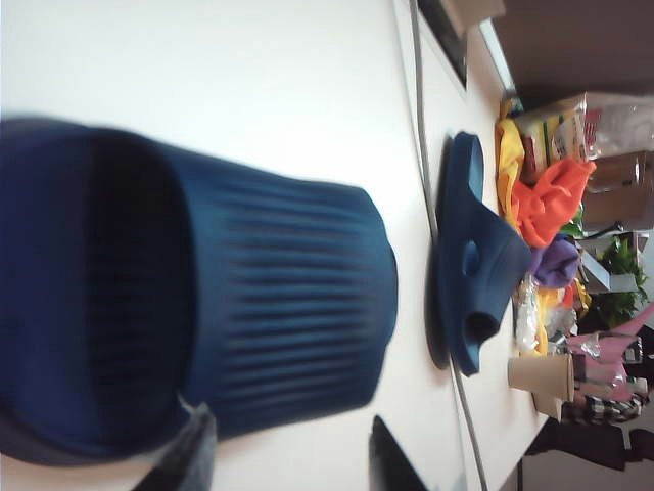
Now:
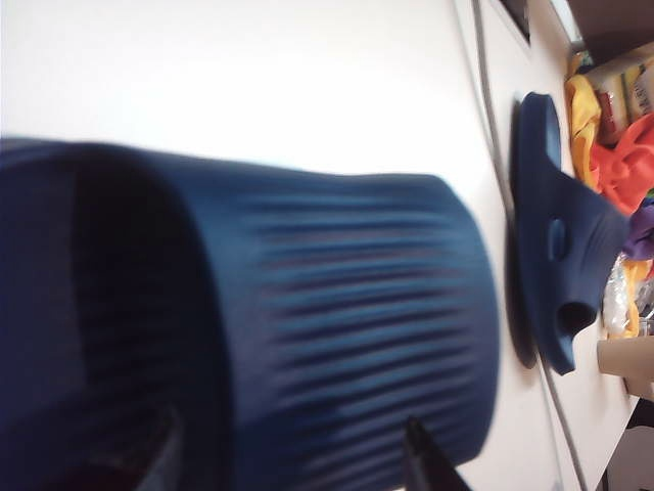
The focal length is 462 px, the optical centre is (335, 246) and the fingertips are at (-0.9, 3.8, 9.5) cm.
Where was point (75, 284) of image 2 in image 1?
[86, 233]
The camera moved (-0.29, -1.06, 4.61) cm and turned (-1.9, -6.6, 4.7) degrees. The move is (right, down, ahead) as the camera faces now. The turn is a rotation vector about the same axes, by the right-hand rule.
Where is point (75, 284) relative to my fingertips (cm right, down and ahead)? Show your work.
Match in image 1: (86, 233)
Lens distortion: small
Without the rotation = (86, 233) rotated by (1.9, 6.6, -4.7) degrees = (150, 236)
Shift in x = 150 − 75 = 75 px
Pixels from centre = 150 − 335 = -185 px
Depth = (focal length × move right − pixels from centre × move ahead) ÷ shift = (462 × (-0.29) − (-185) × 4.61) ÷ 75 = (-133.98 − (-852.85)) ÷ 75 = 718.87 ÷ 75 = 9.6 cm
Right of the camera = (x − centre x) × depth ÷ focal length = (75 − 335) × 9.6 ÷ 462 = -5.4 cm
Down from the camera = (y − centre y) × depth ÷ focal length = (284 − 246) × 9.6 ÷ 462 = 0.8 cm
From the fingertips = (right, down, depth) − fingertips = (-5.4, 0.8, 9.6) − (-0.9, 3.8, 9.5) = (-4.5, -3.0, 0.1) cm
Would closing now pinch that exact spot? no
